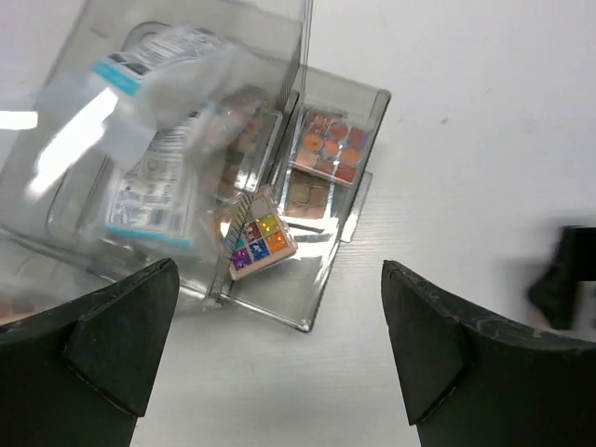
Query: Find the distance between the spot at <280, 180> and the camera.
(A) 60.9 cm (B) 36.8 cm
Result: (B) 36.8 cm
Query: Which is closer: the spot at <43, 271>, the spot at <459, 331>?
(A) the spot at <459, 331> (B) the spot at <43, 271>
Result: (A) the spot at <459, 331>
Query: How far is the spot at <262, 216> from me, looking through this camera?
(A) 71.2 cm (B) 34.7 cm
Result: (B) 34.7 cm
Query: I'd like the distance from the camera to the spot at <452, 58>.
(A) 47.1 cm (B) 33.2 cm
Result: (A) 47.1 cm
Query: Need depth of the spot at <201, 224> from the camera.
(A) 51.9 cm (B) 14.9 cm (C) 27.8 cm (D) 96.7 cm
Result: (C) 27.8 cm
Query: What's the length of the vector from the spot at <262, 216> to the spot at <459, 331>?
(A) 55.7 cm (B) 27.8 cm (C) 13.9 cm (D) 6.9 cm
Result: (B) 27.8 cm
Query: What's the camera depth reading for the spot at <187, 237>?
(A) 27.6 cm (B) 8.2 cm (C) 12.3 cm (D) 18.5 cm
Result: (A) 27.6 cm
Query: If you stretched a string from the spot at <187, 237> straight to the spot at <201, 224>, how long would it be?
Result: 1.4 cm.
